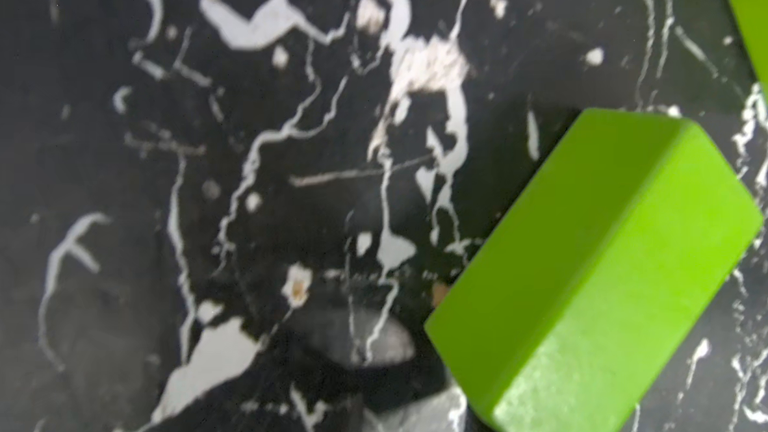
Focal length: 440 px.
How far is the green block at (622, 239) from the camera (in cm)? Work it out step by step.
Physical size ≈ 5.9 cm
Edge pixels: (488, 423), (702, 131)
Size in pixels = √((702 − 488)² + (423 − 131)²) = 362 px
Distance from the camera = focal length × physical size ÷ size in pixels = 440 × 5.9 ÷ 362 = 7.2 cm
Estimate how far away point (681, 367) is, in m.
0.13
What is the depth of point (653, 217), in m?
0.07
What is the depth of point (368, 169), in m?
0.09
